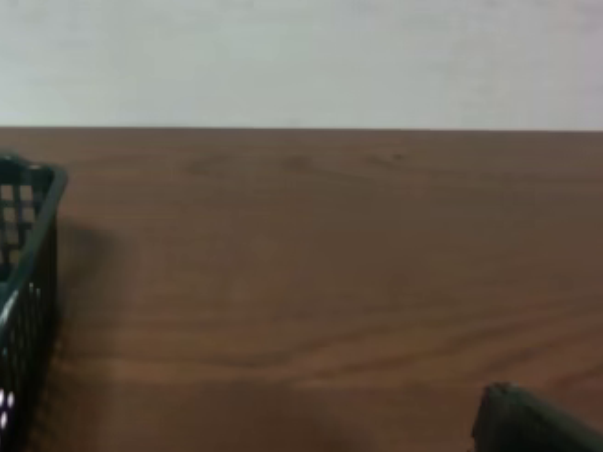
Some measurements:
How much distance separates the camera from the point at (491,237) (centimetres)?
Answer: 48.0
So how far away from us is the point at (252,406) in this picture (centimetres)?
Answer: 31.5
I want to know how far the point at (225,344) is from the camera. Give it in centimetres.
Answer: 35.0
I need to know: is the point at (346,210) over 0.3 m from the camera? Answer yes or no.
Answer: yes
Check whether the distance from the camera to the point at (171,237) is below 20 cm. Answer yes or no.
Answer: no
